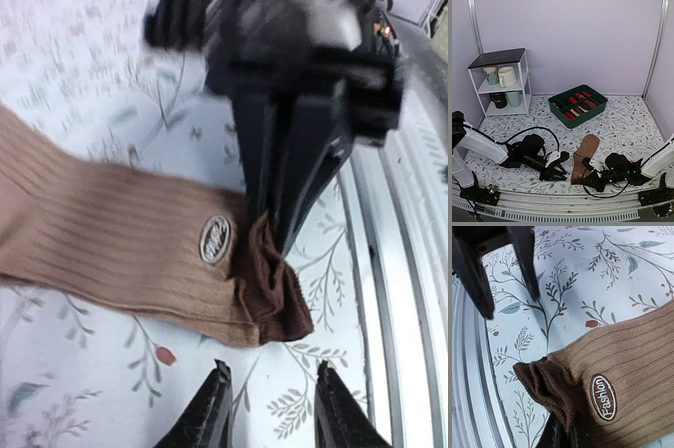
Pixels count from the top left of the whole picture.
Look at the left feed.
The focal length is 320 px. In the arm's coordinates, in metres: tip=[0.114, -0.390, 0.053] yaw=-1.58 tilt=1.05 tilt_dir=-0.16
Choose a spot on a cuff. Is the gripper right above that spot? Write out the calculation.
Cuff: at (277, 294)
Where the gripper would land: (247, 387)
Offset right in the image ≈ 0.009 m
Offset up in the image ≈ 0.041 m
Image right, in the arm's axes = (cos(yaw), sin(yaw)) = (cos(-1.58), sin(-1.58)) = (-0.009, -1.000)
Image up, in the arm's axes = (-sin(yaw), cos(yaw)) = (1.000, -0.009)
Move = offset right × image right + offset up × image up = 0.009 × (-0.009, -1.000) + 0.041 × (1.000, -0.009) = (0.041, -0.009) m
New position = tip + move = (0.114, -0.390) + (0.041, -0.009) = (0.155, -0.399) m
Length of the move = √(0.041² + (-0.009)²) = 0.042 m
Lined up (within 0.02 m)? 0.042 ≥ 0.02, so no
